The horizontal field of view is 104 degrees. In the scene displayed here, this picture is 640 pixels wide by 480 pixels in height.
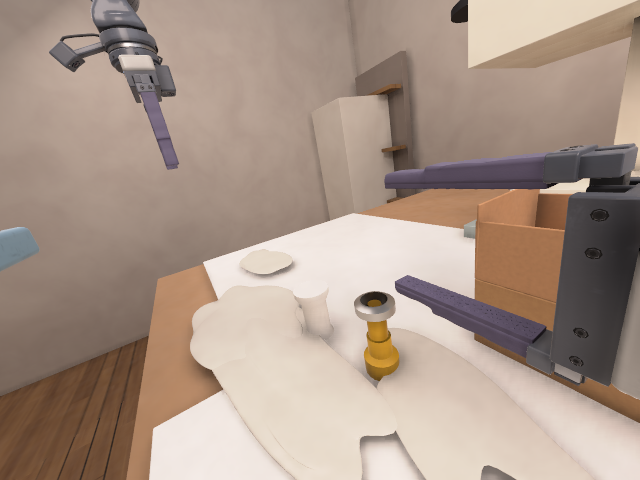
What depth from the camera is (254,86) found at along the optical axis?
2013 mm

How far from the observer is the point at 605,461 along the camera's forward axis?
0.202 metres

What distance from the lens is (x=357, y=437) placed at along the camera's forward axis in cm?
24.5

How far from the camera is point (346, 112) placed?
1.939 metres

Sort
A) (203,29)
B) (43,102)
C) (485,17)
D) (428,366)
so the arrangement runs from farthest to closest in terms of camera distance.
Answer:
(203,29) → (43,102) → (485,17) → (428,366)

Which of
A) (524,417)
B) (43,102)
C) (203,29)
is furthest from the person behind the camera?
(203,29)

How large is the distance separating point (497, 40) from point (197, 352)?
3.068ft

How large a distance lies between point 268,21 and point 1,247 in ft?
7.815

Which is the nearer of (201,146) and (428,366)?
(428,366)

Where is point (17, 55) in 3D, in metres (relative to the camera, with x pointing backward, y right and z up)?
(-1.386, -1.667, 1.017)

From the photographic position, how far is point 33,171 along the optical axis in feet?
4.900

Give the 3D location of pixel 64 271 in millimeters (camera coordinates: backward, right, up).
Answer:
(-1642, -1668, -206)

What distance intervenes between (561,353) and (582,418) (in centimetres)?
21.0

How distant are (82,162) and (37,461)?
5.166 ft

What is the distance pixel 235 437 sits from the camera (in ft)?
0.899

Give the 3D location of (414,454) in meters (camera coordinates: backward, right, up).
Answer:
(-0.222, 0.084, -0.190)

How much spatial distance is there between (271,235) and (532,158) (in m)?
2.262

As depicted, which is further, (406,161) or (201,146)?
(406,161)

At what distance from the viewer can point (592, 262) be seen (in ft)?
0.320

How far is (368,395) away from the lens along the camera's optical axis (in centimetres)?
28.2

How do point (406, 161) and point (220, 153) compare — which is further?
point (406, 161)

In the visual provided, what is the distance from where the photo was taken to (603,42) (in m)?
0.671

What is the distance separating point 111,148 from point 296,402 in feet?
6.775
